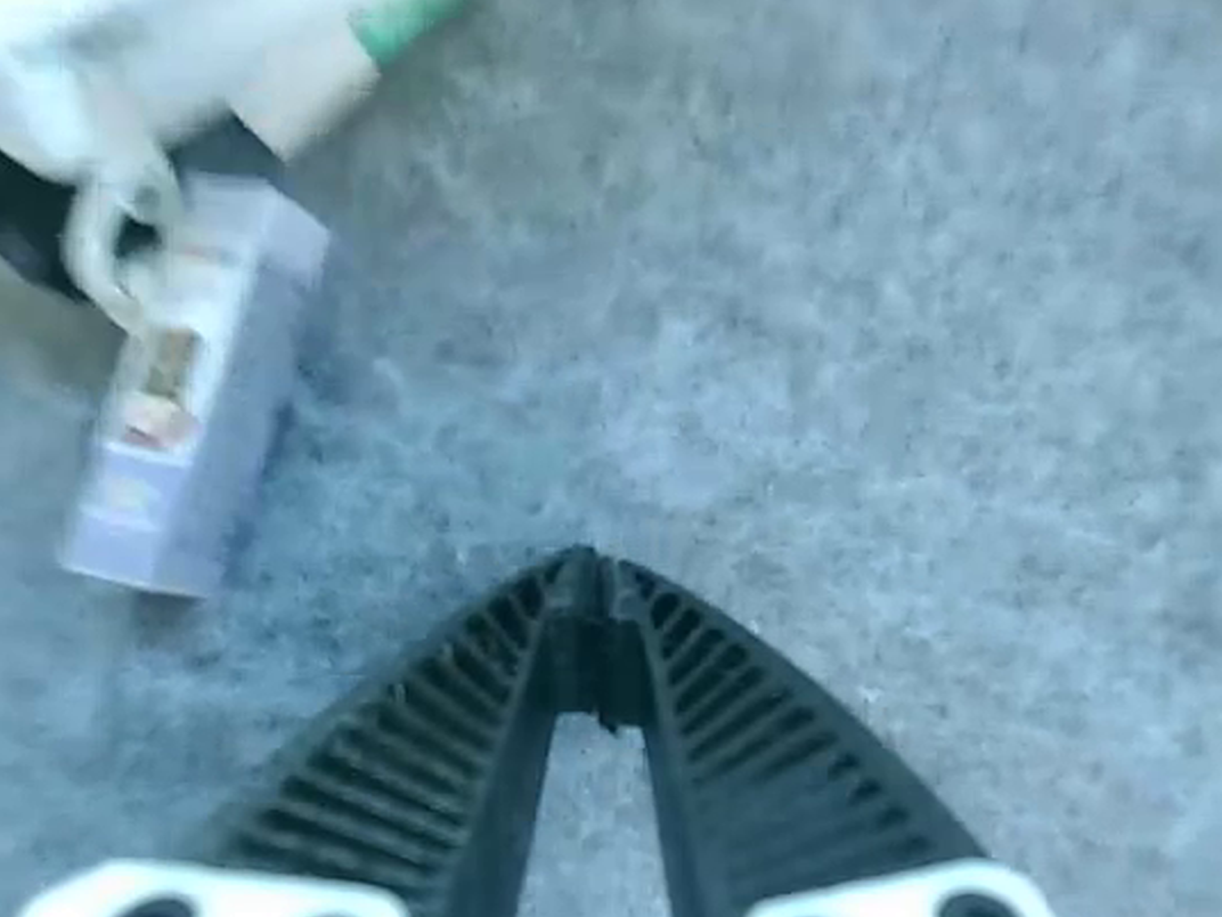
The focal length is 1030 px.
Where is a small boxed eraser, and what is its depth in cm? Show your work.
Pixel: (206, 377)
Edges: (135, 586), (266, 185)
Span in the image = sqrt((266 - 135)^2 + (586 - 185)^2) = 422 px
Real span: about 6.0 cm
Distance = focal length * real span / span in the image = 1030 * 6.0 / 422 = 14.6 cm
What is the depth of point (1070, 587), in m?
0.149
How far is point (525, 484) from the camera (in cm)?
15.6
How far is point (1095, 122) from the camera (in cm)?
16.4
